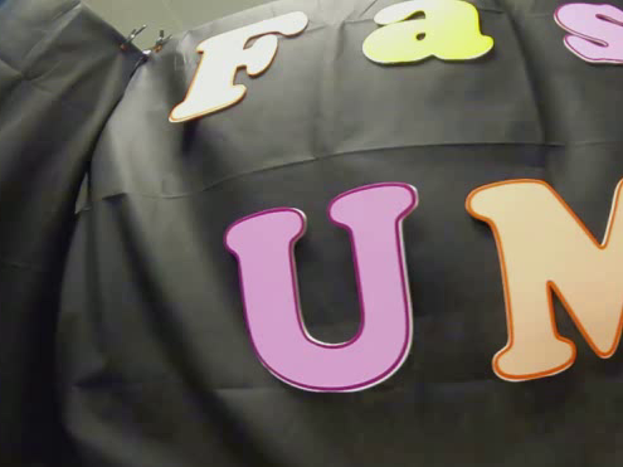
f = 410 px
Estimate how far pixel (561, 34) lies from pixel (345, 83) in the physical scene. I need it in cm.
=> 41.9 centimetres.
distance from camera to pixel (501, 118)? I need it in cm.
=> 55.7 centimetres.
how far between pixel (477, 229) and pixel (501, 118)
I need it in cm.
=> 21.5 centimetres.
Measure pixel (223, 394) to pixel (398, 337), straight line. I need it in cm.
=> 30.8 centimetres.
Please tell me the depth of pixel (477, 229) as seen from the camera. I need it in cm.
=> 51.6 centimetres.
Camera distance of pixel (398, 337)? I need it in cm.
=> 50.8 centimetres.
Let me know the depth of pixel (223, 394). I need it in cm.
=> 59.4 centimetres.
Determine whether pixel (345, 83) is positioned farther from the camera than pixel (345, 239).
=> Yes.
